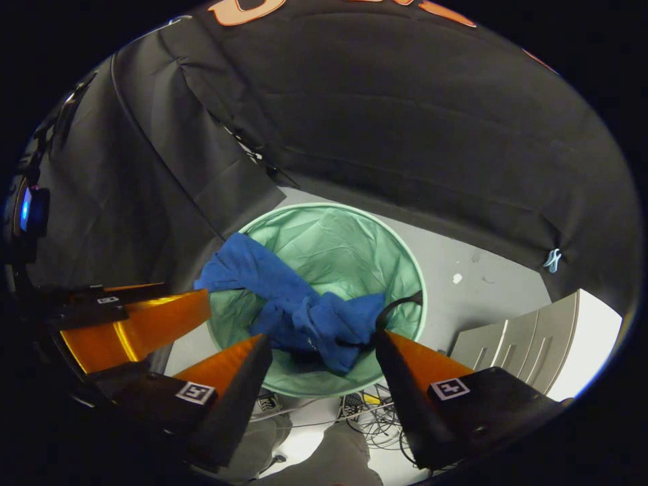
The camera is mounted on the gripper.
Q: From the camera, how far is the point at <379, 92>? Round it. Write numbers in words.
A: Eighteen inches
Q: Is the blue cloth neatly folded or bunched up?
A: Bunched up
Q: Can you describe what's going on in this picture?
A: A fisheye view looks down on a pale green lined container with dark blue fabric inside and partly draped over its rim. Black gripper fingers with orange parts and printed square markers reach in from the lower edge. Black cloth hangs around the area, and cables and a person's legs or feet seem to show near the bottom.
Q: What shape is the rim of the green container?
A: Round
